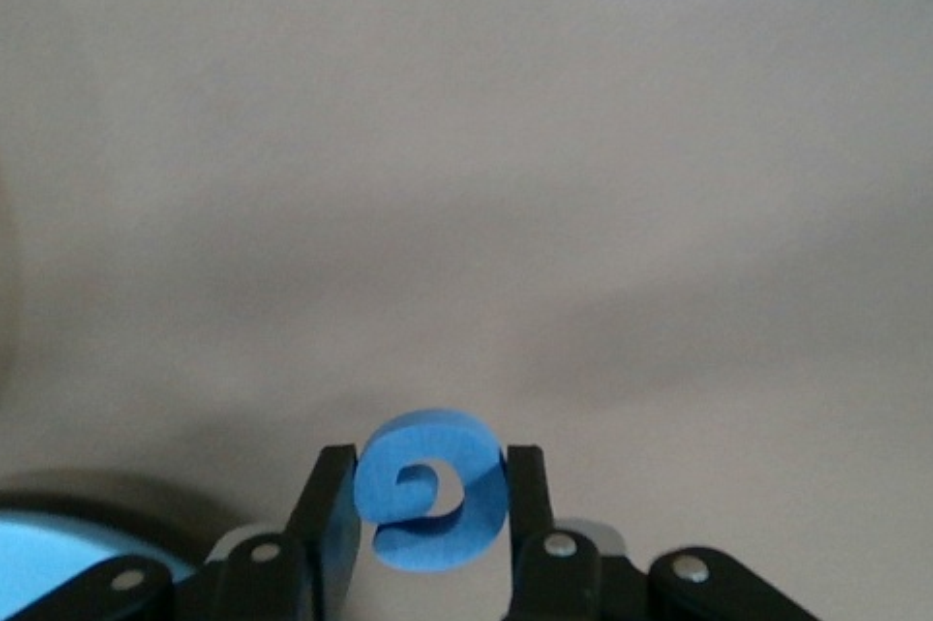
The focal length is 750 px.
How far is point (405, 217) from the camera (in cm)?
21.7
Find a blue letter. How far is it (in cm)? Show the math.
Pixel: (430, 488)
Opposite edges: (421, 412), (441, 572)
Span in the image = √((441 − 421)² + (572 − 412)²) = 161 px
Actual span ≈ 3.2 cm
Distance from the camera = focal length × actual span ÷ span in the image = 750 × 3.2 ÷ 161 = 14.9 cm
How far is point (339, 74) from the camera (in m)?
0.211
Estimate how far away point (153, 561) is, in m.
0.112
